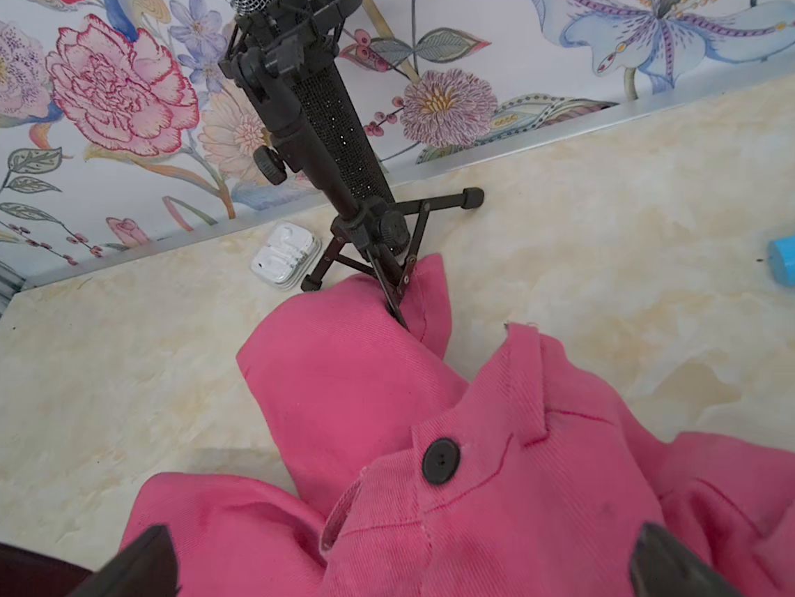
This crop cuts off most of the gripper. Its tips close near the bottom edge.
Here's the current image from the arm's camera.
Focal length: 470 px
(1) How far forward, along the gripper's axis, is the dark button at (433, 472) from the tips of the jaws?
Solution: 3.2 inches.
(2) Are you pointing at the dark button at (433, 472) closely enough that the miss is under 1 inch? Write 1 for yes and 0 for no.
Solution: 0
